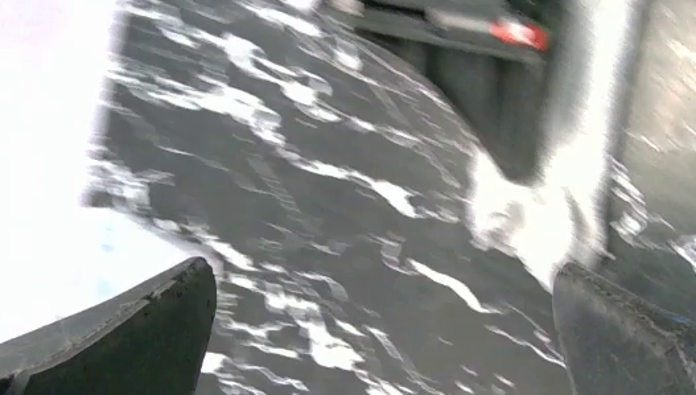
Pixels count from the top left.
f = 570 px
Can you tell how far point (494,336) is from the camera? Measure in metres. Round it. 0.34 m.
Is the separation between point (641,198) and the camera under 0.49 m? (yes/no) Yes.
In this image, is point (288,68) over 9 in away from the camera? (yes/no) Yes.
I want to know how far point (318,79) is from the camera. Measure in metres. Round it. 0.42 m.
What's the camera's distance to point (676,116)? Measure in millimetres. 274 mm.
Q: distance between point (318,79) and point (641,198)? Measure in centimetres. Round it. 23 cm.
